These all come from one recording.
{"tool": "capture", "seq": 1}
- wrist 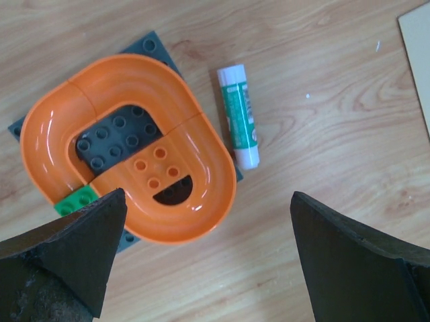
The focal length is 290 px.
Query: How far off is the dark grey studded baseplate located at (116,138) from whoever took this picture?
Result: 210 mm.
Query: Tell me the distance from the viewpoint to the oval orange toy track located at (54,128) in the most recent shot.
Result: 191 mm.
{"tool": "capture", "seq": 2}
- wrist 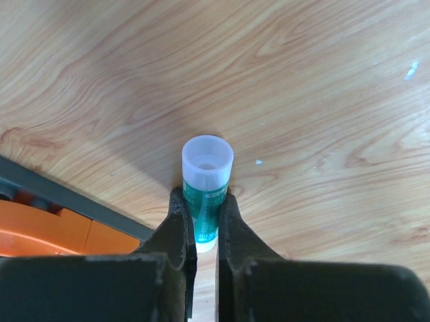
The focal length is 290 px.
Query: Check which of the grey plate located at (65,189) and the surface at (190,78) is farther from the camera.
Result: The grey plate located at (65,189).
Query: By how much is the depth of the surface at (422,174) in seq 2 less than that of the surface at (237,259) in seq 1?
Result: 122 mm.
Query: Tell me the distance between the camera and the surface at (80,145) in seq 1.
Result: 206 mm.
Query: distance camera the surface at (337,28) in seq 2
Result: 84 mm.
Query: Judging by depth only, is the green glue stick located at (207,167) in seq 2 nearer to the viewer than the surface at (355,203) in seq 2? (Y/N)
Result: Y.
